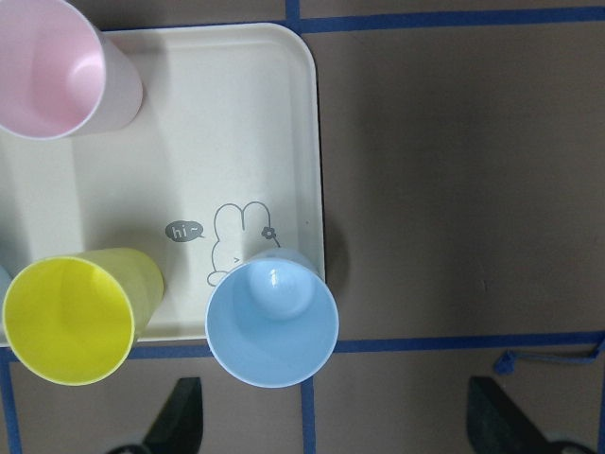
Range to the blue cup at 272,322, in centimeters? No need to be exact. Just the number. 33
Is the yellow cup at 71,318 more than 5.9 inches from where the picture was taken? yes
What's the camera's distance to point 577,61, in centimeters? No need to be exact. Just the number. 31
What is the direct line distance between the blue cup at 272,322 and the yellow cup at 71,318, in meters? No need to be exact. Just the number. 0.14
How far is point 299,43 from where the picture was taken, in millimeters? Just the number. 300
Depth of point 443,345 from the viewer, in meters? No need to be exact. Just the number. 0.34
